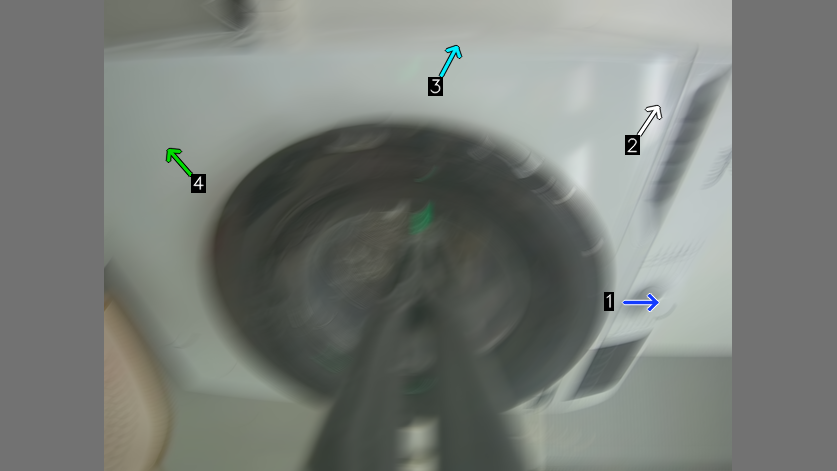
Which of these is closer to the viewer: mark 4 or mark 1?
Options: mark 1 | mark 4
mark 4

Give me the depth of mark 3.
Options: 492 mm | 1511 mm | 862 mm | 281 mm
281 mm

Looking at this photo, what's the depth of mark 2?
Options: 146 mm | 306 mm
306 mm

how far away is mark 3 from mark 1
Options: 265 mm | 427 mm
427 mm

